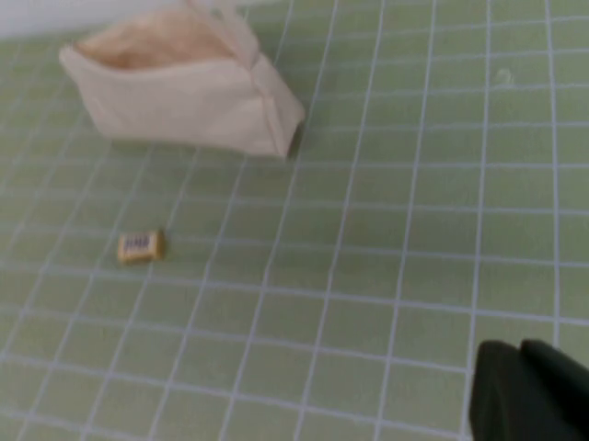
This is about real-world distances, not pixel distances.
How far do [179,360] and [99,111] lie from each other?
21.3cm

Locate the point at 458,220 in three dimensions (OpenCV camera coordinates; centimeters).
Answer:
(12.3, -0.5, 39.9)

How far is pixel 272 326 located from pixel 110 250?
0.156 m

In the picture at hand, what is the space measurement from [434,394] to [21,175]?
40.7cm

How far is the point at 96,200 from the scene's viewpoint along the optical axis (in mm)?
485

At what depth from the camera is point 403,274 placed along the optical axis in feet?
1.266

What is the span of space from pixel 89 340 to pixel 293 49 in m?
0.328

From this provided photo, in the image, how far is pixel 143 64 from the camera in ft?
1.505

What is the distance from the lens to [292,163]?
0.463 metres

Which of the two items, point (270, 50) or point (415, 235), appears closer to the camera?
point (415, 235)

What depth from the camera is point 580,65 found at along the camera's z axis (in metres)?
0.448

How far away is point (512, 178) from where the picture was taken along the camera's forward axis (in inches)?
16.01

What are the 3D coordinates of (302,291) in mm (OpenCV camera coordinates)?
(11, 47, 396)

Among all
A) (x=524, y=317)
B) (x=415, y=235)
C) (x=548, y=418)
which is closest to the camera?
(x=548, y=418)

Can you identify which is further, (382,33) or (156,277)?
(382,33)

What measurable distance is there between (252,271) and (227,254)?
0.027 meters

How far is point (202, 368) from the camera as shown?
38.1cm

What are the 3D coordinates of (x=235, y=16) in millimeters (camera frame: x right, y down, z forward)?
(-37, -151, 401)

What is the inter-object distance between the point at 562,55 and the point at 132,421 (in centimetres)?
43.4

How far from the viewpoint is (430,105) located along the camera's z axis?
0.464 meters

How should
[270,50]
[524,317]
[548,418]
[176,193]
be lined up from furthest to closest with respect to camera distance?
1. [270,50]
2. [176,193]
3. [524,317]
4. [548,418]

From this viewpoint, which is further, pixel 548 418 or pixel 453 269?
pixel 453 269

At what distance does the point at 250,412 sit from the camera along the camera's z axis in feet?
1.177
